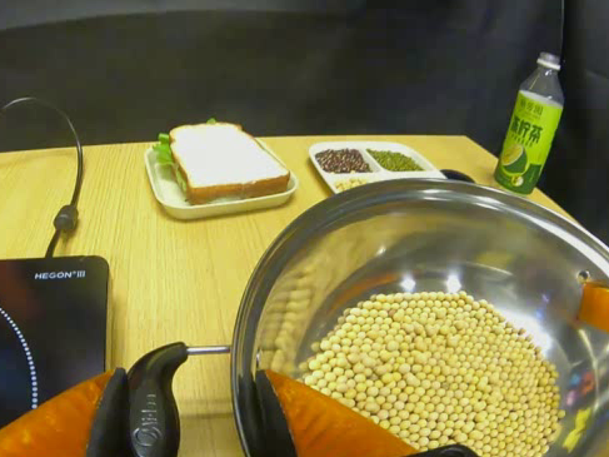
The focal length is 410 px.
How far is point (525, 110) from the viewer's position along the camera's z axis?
1.279ft

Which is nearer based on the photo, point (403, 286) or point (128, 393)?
point (128, 393)

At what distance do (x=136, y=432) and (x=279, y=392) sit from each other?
0.156 ft

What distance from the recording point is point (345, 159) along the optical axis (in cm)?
45.3

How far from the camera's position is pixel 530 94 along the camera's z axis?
0.380 meters

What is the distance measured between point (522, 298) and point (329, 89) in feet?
1.574

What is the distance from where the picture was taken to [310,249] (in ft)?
0.660

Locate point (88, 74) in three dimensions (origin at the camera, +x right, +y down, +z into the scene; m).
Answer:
(-0.304, -0.257, 0.478)

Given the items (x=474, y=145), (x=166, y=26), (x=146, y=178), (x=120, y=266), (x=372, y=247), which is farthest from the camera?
(x=474, y=145)

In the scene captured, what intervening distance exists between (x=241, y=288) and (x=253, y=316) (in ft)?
0.452

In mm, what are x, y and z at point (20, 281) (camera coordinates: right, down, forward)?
(-170, 40, 197)

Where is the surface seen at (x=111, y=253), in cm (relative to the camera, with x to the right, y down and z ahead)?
(-15.3, 2.5, 29.3)

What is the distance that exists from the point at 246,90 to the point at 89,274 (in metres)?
0.455

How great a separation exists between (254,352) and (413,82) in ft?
2.033

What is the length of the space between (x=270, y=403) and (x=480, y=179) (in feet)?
1.466

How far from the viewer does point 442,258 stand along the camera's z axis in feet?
0.847

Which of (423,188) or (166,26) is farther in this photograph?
(166,26)

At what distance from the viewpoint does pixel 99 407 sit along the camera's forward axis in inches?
3.90

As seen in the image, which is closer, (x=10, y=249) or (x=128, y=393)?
(x=128, y=393)

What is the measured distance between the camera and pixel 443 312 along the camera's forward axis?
0.242 m

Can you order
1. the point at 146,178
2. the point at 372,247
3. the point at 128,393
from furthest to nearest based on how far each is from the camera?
1. the point at 146,178
2. the point at 372,247
3. the point at 128,393

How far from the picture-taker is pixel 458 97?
657mm

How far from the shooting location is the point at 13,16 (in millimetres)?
385
